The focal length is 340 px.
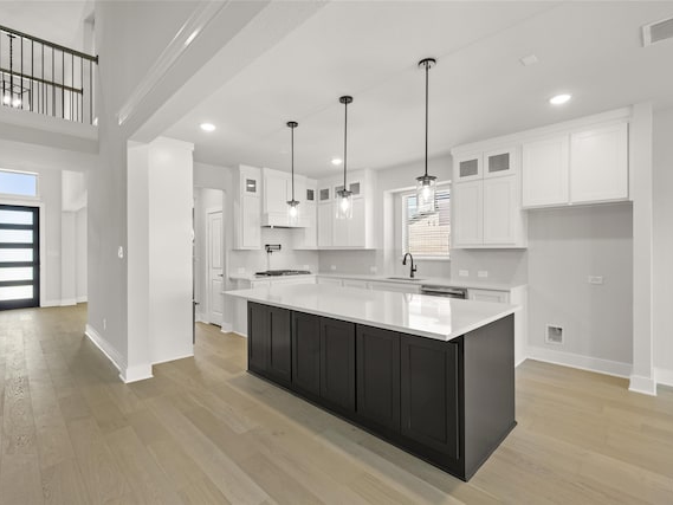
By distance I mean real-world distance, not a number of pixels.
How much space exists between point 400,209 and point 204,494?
480 centimetres

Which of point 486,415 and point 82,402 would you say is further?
point 82,402

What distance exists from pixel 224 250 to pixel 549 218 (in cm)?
465

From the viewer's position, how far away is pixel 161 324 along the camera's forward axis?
3994 mm

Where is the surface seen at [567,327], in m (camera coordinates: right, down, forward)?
(2.69, 0.87, 4.01)

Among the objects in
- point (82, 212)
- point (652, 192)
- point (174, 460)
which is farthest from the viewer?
point (82, 212)

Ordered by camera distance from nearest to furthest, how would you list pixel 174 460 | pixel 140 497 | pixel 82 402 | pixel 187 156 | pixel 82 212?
pixel 140 497 → pixel 174 460 → pixel 82 402 → pixel 187 156 → pixel 82 212

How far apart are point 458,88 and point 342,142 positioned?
1694 mm

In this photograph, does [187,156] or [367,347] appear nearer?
[367,347]

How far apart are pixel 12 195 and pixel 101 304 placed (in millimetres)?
5315

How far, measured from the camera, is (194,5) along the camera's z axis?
2.04m

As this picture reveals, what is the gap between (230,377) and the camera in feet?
11.5

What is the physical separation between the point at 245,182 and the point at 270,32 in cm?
389

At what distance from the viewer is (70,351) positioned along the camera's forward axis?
4349 millimetres

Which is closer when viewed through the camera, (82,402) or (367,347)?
(367,347)

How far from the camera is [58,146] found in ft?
13.1

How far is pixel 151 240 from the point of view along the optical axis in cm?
389

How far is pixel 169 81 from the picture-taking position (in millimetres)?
2354

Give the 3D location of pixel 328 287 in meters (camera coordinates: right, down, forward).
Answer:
(-0.10, 0.41, 3.87)

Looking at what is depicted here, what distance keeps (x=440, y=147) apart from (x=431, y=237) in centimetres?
143

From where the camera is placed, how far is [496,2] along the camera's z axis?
6.20 feet

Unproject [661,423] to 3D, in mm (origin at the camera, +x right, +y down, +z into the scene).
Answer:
(2505, 1323, 2666)

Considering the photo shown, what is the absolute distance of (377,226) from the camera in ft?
19.1
